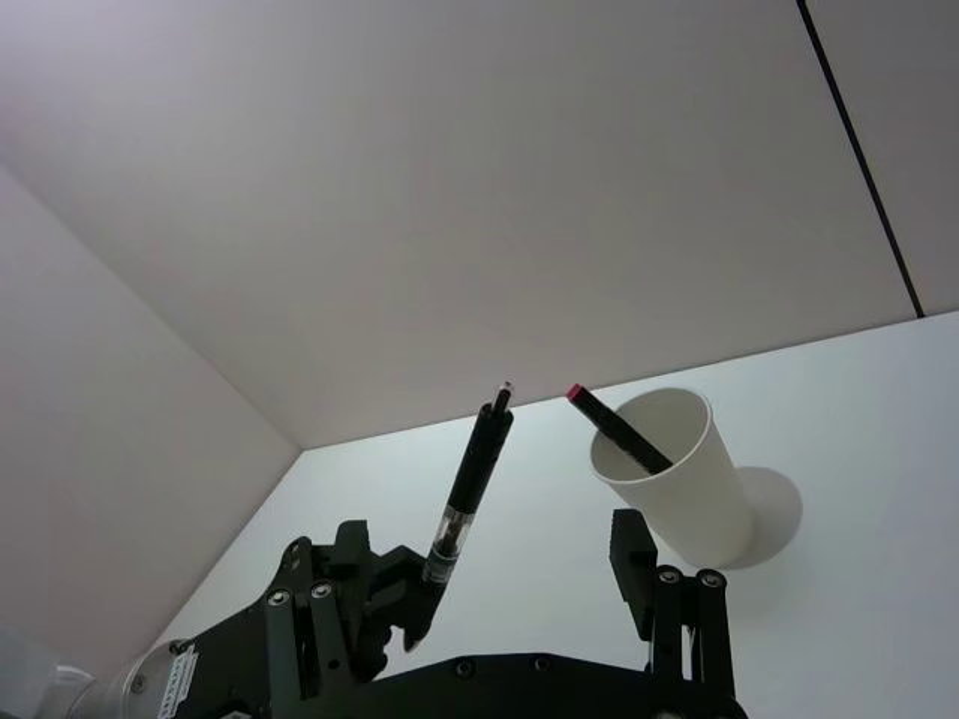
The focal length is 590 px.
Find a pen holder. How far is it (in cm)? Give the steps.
Position in the image: (694, 505)
Endpoints: (626, 503), (730, 461)
Apparent size = √((730 − 626)² + (503 − 461)²) = 112 px
Real size ≈ 7.1 cm
Depth = focal length × real size ÷ apparent size = 590 × 7.1 ÷ 112 = 37.4 cm
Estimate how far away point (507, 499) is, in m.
0.629
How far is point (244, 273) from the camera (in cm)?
78.3
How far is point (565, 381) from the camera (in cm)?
69.0
